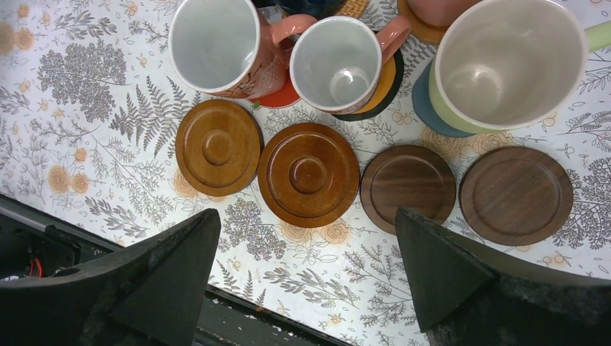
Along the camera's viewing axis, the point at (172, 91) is thirty-seven centimetres out.
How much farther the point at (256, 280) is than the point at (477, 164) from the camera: eight centimetres.
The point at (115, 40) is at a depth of thirty-nine centimetres.
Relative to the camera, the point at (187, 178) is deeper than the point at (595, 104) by ten centimetres.
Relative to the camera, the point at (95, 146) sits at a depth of forty-one centimetres.
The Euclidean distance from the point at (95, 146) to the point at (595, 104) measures fifty-five centimetres.
